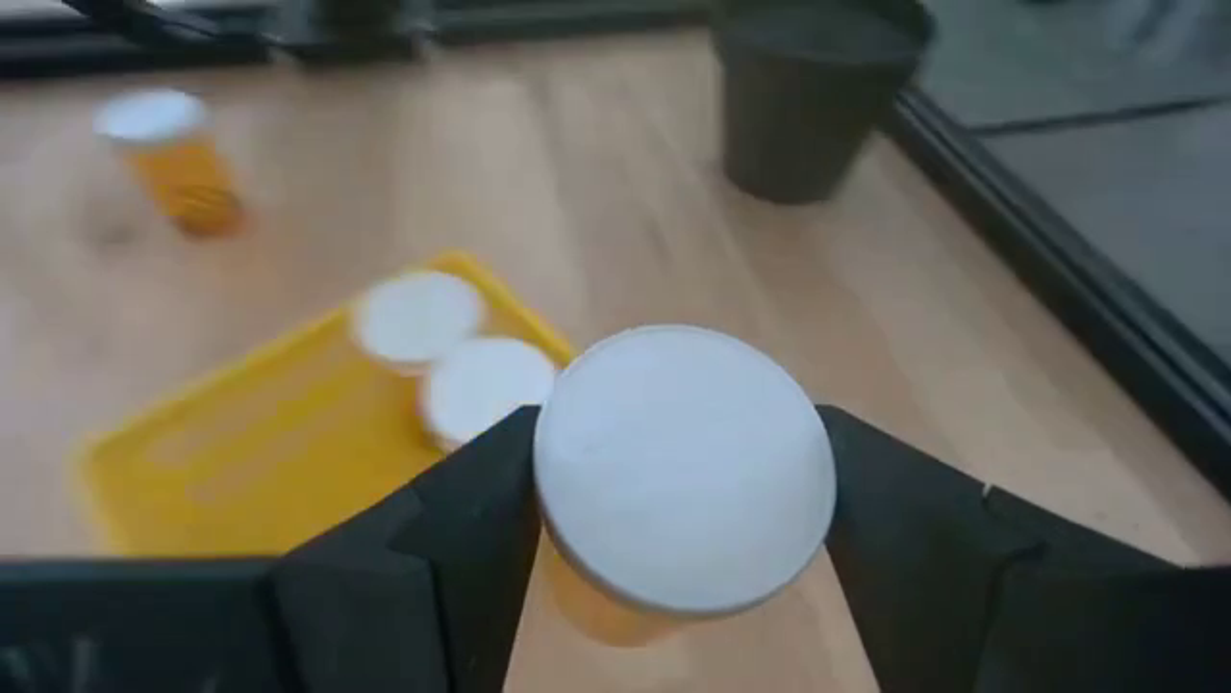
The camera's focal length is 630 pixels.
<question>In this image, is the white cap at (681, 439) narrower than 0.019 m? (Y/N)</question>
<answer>N</answer>
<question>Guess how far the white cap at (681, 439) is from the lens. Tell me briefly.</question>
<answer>Roughly 0.098 m.</answer>
